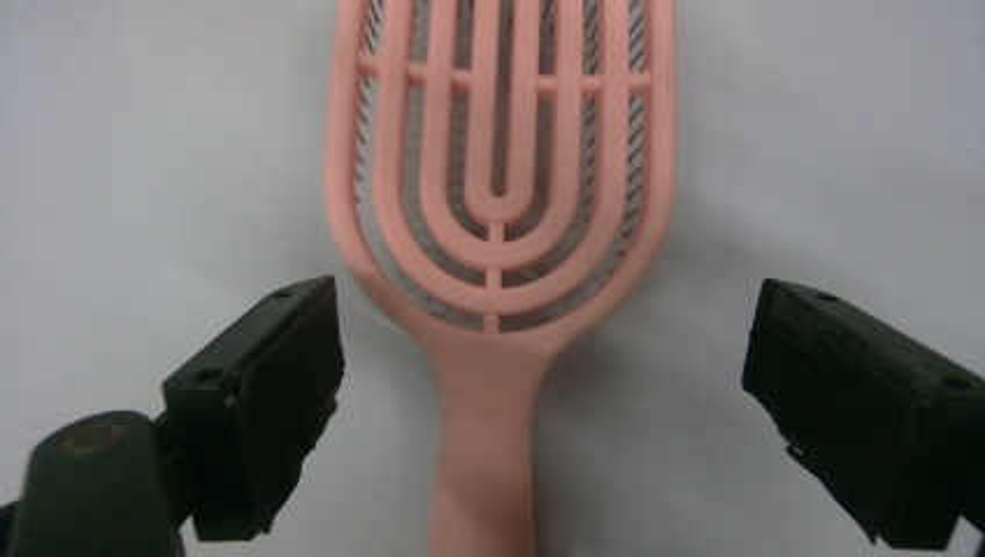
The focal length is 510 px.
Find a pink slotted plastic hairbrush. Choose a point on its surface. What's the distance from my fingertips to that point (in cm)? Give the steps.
Where the fingertips would meet: at (531, 307), depth ≈ 11.2 cm
Pink slotted plastic hairbrush: at (500, 163), depth ≈ 11.1 cm
Ahead = object depth - fingertip depth = 11.1 - 11.2 = -0.1 cm
Right of the fingertips ≈ -0.7 cm
Down from the fingertips ≈ -3.2 cm
Total distance = √(ahead² + right² + down²) = √((-0.1)² + (-0.7)² + (-3.2)²) = 3.3 cm
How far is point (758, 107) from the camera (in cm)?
14.6
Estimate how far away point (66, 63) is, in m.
0.139
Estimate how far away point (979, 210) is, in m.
0.144
